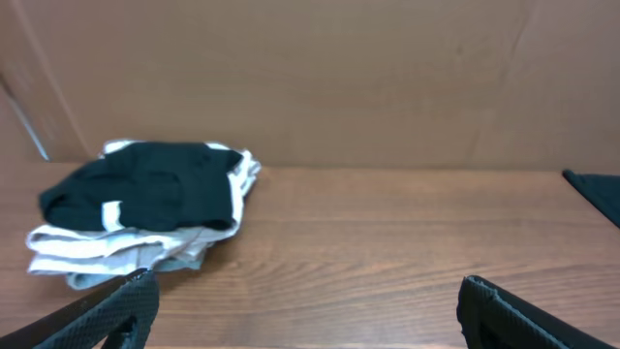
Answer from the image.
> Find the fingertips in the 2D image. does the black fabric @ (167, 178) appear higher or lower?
The black fabric @ (167, 178) is higher in the 2D image.
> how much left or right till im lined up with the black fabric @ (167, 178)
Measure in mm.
Best guess: 188 mm left.
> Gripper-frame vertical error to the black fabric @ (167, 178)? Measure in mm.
The gripper should go 112 mm down.
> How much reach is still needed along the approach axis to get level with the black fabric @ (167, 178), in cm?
29.4 cm forward.
